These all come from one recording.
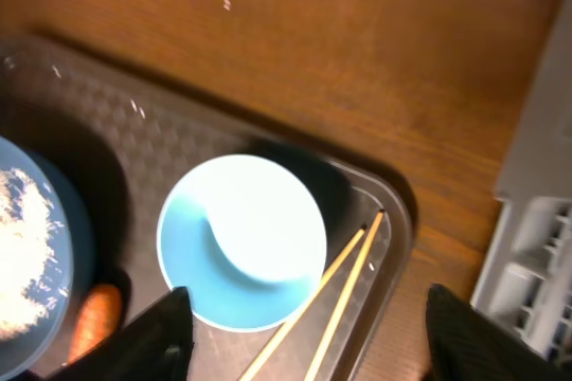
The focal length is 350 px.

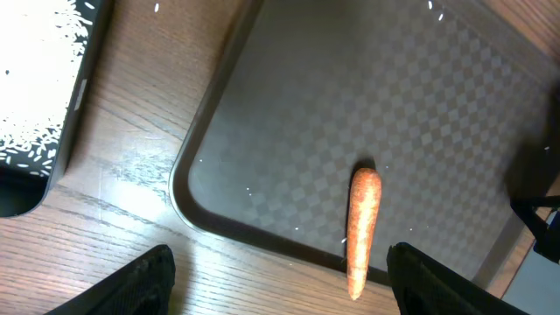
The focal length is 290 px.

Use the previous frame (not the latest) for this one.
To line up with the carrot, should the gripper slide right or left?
left
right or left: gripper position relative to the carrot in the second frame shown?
left
